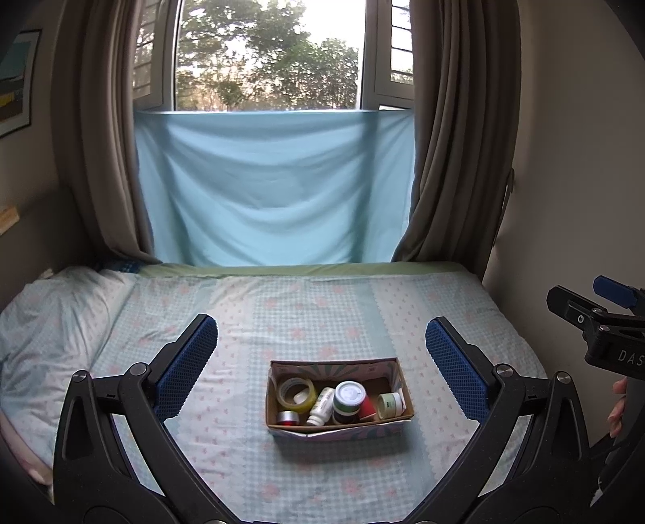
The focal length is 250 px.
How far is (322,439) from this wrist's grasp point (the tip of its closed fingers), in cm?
50.4

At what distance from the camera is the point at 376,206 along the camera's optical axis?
3.781 feet

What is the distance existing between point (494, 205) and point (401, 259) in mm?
521

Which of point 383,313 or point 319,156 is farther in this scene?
point 319,156

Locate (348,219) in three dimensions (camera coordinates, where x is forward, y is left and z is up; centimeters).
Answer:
(116.8, -12.2, 13.1)

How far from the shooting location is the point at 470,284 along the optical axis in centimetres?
93.3

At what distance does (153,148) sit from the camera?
34.85 inches

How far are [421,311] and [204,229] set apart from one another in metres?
1.03

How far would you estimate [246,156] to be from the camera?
97.2cm

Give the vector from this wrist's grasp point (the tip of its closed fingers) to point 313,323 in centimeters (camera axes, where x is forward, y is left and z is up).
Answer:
(63.7, 2.8, -21.0)

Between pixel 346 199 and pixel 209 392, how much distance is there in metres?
0.94

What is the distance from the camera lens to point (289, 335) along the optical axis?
723 millimetres

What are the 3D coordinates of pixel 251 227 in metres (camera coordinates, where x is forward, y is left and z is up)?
(1.126, 0.333, 0.091)

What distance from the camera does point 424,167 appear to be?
88.8 centimetres

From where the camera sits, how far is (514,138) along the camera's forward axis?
758mm

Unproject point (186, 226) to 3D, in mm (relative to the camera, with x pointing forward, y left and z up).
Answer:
(1115, 688, 100)

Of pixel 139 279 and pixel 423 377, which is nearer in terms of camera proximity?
pixel 423 377

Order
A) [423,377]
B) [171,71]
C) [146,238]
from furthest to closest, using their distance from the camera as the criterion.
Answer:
[146,238], [171,71], [423,377]

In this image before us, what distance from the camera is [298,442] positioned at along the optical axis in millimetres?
439

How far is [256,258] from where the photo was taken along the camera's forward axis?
121.9cm

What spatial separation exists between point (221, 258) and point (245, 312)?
0.53 m

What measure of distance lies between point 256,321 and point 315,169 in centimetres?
66.2

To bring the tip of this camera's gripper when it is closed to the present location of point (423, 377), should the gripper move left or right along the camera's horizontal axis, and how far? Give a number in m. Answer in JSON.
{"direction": "right", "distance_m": 0.287}

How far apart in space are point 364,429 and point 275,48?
1.31m

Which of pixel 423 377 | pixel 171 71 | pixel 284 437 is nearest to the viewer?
pixel 284 437

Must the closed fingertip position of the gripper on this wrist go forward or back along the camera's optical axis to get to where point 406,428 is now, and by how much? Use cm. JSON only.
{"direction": "forward", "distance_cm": 33.7}
